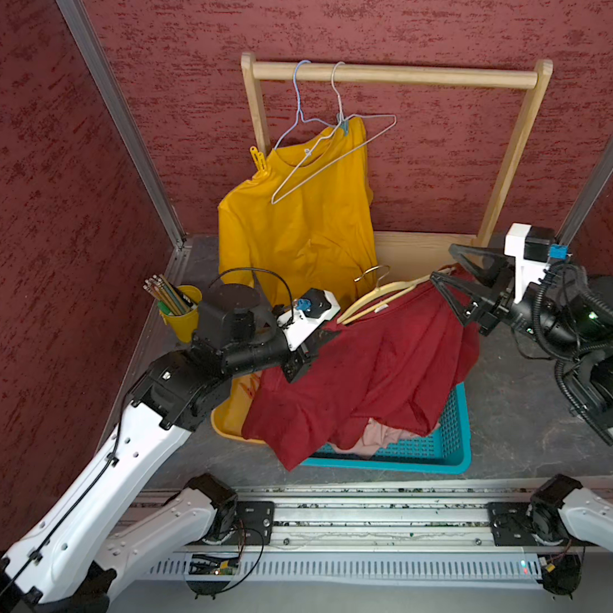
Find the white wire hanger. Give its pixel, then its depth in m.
(358, 146), 0.917 m
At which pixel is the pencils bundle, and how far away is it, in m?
(161, 288), 0.895 m
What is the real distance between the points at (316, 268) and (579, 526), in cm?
73.3
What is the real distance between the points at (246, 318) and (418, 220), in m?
0.83
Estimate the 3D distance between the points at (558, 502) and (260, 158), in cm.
76.3
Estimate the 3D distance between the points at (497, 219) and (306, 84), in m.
0.53
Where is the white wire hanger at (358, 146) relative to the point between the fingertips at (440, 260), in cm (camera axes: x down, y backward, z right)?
-27.5, -37.0, -10.6
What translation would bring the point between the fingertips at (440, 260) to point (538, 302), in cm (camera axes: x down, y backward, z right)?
5.3, 5.1, 11.0
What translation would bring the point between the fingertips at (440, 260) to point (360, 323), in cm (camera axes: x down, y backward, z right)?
9.7, -10.2, -10.6
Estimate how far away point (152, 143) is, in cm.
102.2
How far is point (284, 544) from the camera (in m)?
0.73
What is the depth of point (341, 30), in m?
0.81
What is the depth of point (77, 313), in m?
0.82
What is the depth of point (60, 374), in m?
0.77
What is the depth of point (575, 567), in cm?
72.0
